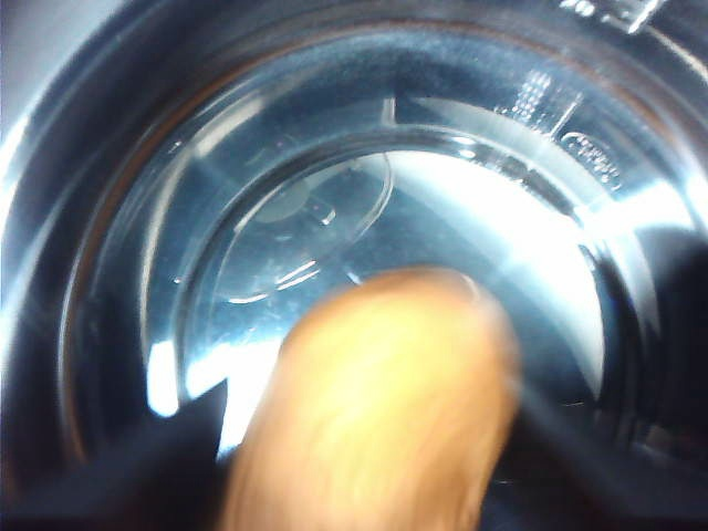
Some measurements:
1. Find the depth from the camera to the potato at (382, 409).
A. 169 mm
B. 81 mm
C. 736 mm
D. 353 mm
B
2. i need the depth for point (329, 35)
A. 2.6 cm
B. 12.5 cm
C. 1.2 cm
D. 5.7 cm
B
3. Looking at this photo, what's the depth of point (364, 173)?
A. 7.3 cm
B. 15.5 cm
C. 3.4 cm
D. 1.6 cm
B
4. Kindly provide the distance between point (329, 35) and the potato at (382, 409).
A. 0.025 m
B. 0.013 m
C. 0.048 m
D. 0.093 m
D
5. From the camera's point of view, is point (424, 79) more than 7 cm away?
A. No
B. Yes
B
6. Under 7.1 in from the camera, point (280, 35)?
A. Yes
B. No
A
